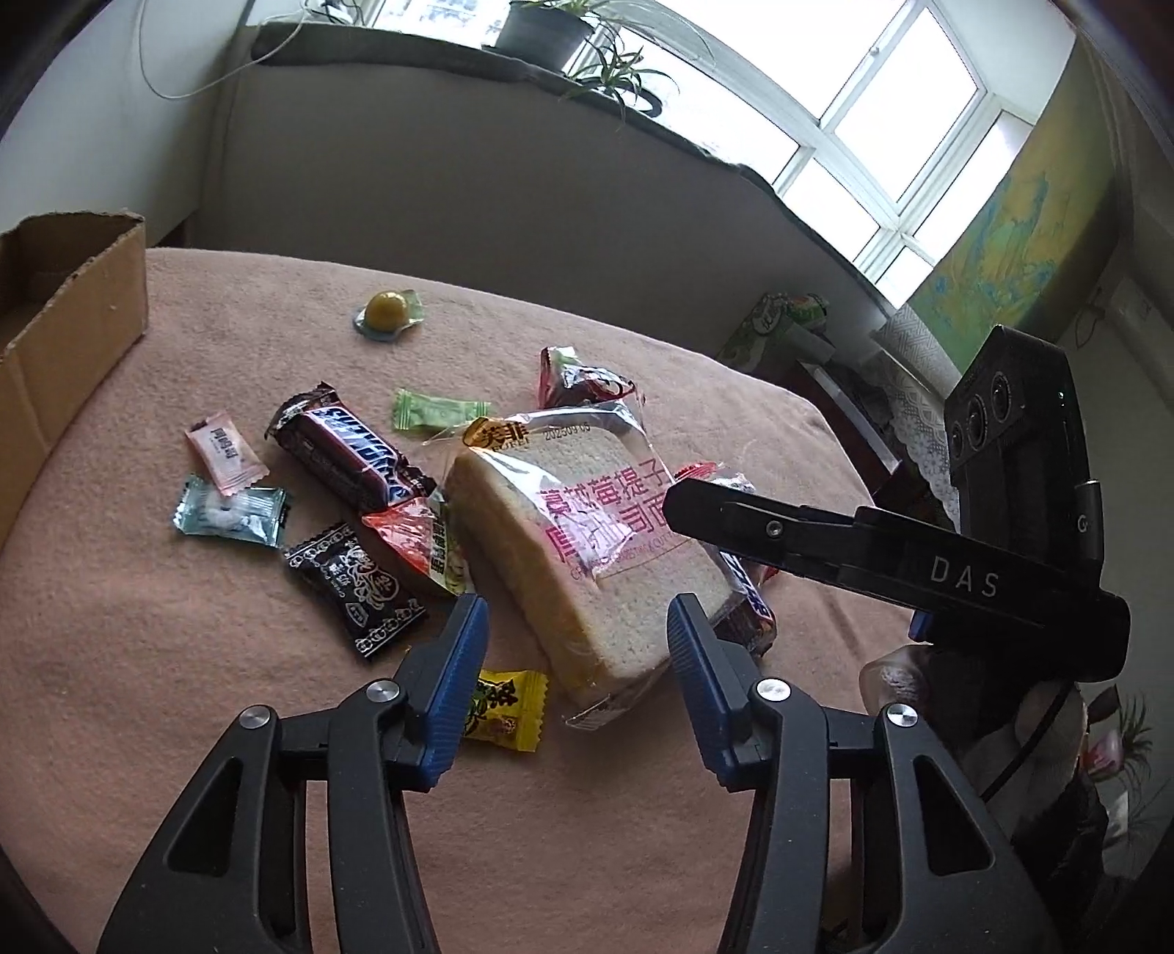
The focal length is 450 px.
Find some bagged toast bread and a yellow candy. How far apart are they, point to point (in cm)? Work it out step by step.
Bagged toast bread: at (560, 481), depth ≈ 16.5 cm
Yellow candy: at (385, 312), depth ≈ 22.0 cm
Difference across the image ≈ 13.8 cm
Depth difference = 22.0 − 16.5 = 5.5 cm
Straight-line distance = √(difference across the image² + depth difference²) = √(13.8² + 5.5²) = 14.9 cm
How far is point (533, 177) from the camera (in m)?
0.581
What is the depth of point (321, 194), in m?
0.497
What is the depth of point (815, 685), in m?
0.207
